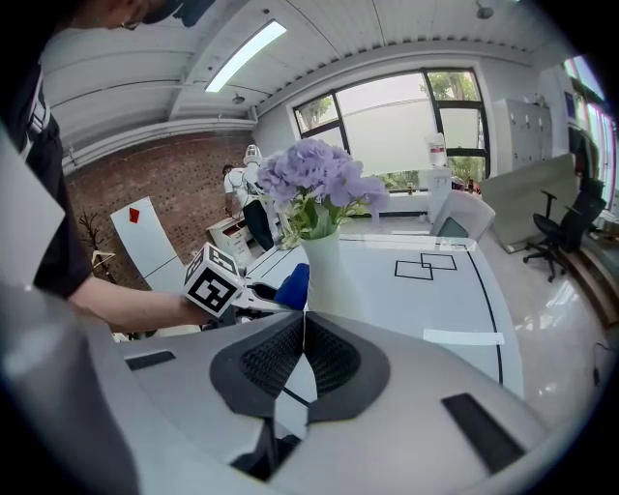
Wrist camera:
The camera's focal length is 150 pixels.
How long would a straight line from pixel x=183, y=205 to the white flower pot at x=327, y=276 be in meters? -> 3.05 metres
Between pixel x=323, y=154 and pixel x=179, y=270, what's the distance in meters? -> 2.35 metres
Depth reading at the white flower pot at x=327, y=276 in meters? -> 0.20 metres
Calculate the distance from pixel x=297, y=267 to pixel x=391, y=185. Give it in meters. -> 2.97 metres
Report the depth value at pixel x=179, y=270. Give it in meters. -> 1.60 metres
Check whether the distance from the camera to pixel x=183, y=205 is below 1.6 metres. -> no
